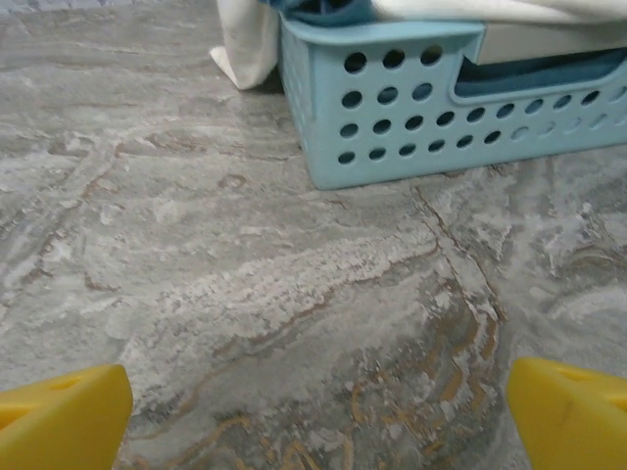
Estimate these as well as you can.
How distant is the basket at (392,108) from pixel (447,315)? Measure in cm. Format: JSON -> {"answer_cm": 8.8}
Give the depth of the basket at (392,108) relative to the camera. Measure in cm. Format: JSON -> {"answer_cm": 15.9}
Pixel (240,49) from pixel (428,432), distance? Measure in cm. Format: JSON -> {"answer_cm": 19.7}
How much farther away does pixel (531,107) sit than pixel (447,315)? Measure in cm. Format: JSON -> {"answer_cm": 2.6}
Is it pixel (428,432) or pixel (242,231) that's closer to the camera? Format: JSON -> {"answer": "pixel (428,432)"}
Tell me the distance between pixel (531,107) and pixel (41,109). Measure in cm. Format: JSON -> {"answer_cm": 29.0}
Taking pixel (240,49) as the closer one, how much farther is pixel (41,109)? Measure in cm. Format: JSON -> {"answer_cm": 4.5}
